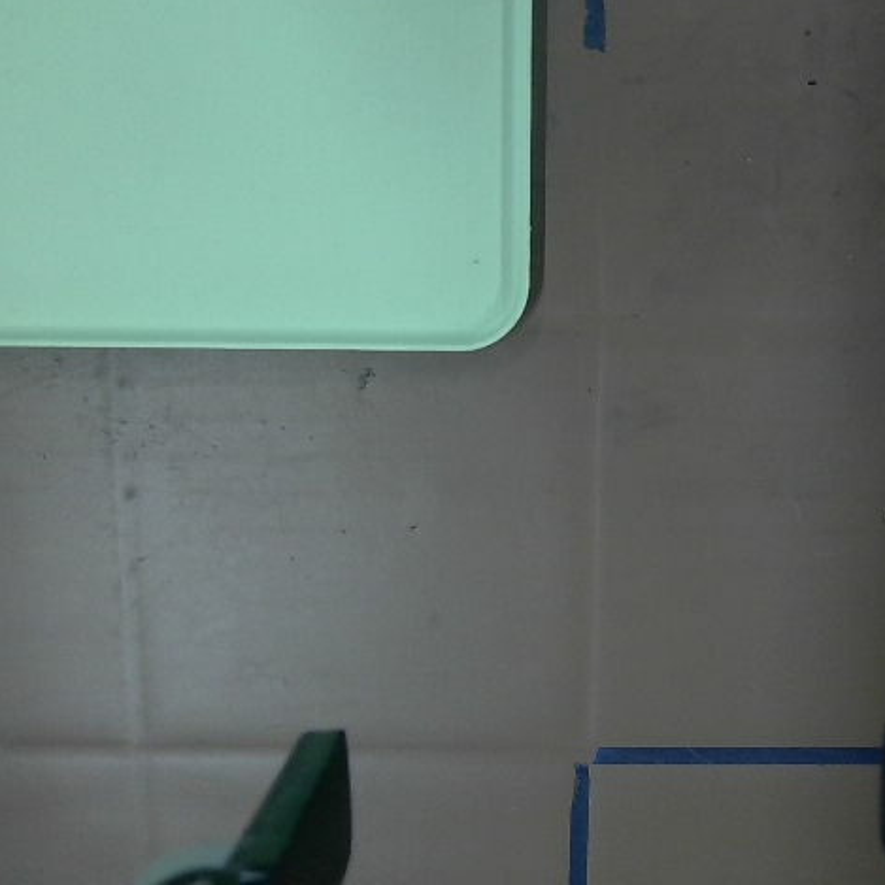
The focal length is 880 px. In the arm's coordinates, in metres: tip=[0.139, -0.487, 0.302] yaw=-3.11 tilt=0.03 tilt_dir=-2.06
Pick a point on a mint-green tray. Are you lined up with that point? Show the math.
Mint-green tray: pixel (187, 163)
Spot straight below the gripper: (564, 502)
Offset right in the picture ≈ -0.183 m
Offset up in the picture ≈ 0.176 m
Picture right, in the arm's axes = (cos(yaw), sin(yaw)) = (cos(-3.11), sin(-3.11)) = (-1.000, -0.032)
Picture up, in the arm's axes = (-sin(yaw), cos(yaw)) = (0.032, -1.000)
Move = offset right · picture right + offset up · picture up = -0.183 · (-1.000, -0.032) + 0.176 · (0.032, -1.000) = (0.189, -0.170) m
New position = tip + move = (0.139, -0.487) + (0.189, -0.170) = (0.328, -0.657) m
Length of the move = √(0.189² + (-0.170)²) = 0.254 m
Lined up (within 0.02 m)? 0.254 ≥ 0.02, so no
